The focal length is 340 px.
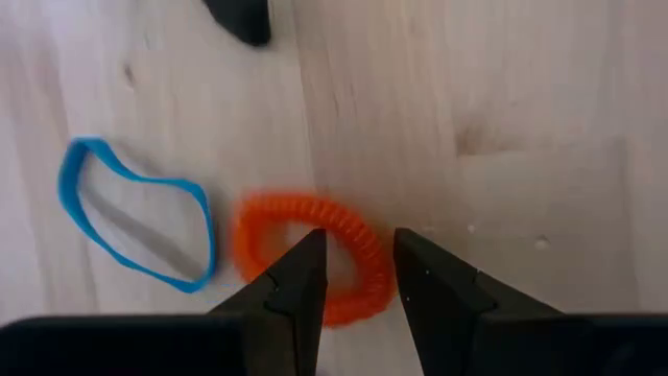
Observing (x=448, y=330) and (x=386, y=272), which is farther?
(x=386, y=272)

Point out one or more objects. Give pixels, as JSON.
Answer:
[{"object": "orange coil ring", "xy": [350, 235]}]

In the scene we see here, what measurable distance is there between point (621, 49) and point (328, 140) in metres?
0.087

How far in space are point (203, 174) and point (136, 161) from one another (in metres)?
0.027

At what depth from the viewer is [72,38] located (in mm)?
122

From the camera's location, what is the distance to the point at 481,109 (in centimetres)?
10.1

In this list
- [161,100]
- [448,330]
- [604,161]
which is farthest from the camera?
[161,100]

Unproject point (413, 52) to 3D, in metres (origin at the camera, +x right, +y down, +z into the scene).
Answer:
(0.025, -0.041, 0.103)

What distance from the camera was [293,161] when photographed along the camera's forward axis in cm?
11.2

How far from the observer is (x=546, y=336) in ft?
0.141

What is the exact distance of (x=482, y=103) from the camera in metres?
0.101

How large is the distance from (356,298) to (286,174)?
4.6 cm

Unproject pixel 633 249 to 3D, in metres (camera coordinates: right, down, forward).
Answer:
(0.087, 0.018, 0.097)

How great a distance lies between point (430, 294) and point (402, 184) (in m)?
0.039

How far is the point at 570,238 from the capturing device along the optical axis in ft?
0.328

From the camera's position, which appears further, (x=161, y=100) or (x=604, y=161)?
(x=161, y=100)

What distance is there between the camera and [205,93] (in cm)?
11.6

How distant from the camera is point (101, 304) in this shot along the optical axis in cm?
13.0
